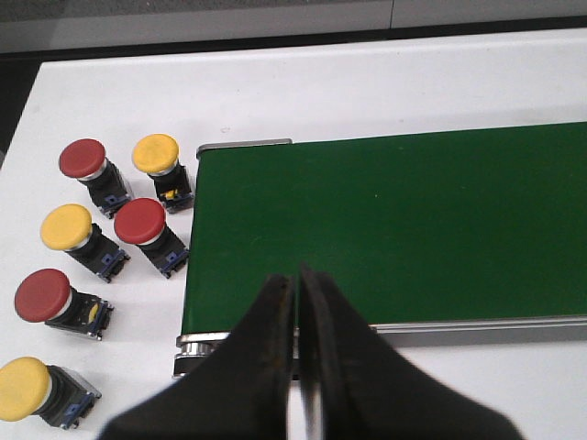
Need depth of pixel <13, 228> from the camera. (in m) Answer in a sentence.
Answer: The depth of pixel <13, 228> is 0.430 metres.
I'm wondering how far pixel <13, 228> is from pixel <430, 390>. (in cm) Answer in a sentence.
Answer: From pixel <430, 390> to pixel <13, 228> it is 46.4 centimetres.
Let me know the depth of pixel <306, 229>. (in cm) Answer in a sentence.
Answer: Relative to the camera, pixel <306, 229> sits at a depth of 32.8 centimetres.
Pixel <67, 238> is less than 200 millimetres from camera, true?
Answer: no
